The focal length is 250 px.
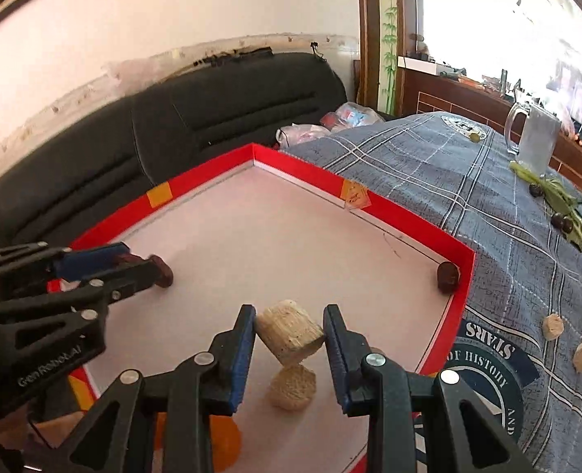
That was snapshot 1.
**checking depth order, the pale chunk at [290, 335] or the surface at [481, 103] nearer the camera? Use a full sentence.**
Of the pale chunk at [290, 335] and the surface at [481, 103], the shallower in depth is the pale chunk at [290, 335].

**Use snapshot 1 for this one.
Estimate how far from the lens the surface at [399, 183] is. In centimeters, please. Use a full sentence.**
In camera coordinates, the surface at [399, 183] has a depth of 27.4 cm.

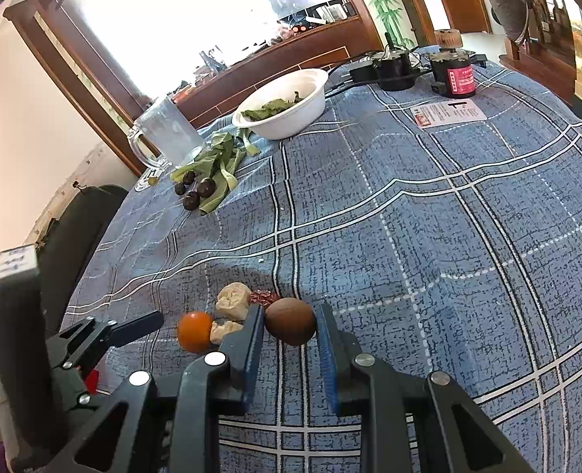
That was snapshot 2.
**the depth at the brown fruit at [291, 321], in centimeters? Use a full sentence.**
The camera sees the brown fruit at [291, 321] at a depth of 11.0 cm.

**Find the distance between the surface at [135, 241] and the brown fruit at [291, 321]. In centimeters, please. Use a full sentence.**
From the surface at [135, 241] to the brown fruit at [291, 321] it is 36.3 cm.

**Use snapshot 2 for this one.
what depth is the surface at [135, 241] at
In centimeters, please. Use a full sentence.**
The depth of the surface at [135, 241] is 36.2 cm.

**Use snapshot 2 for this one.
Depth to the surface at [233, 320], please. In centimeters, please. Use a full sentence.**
The estimated depth of the surface at [233, 320] from the camera is 17.1 cm.

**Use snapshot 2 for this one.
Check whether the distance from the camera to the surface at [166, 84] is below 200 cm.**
yes

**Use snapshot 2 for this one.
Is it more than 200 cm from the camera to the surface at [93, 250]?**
no

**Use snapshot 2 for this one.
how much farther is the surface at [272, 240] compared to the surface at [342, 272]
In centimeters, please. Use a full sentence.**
The difference in camera distance, the surface at [272, 240] minus the surface at [342, 272], is 4.8 cm.

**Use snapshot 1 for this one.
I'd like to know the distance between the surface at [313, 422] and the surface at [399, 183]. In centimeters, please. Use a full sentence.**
From the surface at [313, 422] to the surface at [399, 183] it is 26.0 cm.

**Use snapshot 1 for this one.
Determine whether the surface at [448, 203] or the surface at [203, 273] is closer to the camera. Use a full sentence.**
Comparing how far the surface at [448, 203] and the surface at [203, 273] are from the camera, the nearer is the surface at [203, 273].

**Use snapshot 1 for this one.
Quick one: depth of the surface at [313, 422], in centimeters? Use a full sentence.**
The surface at [313, 422] has a depth from the camera of 10.4 cm.

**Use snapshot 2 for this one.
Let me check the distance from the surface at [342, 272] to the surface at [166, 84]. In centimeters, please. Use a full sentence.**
Measured point to point, the surface at [342, 272] and the surface at [166, 84] are 142.2 cm apart.

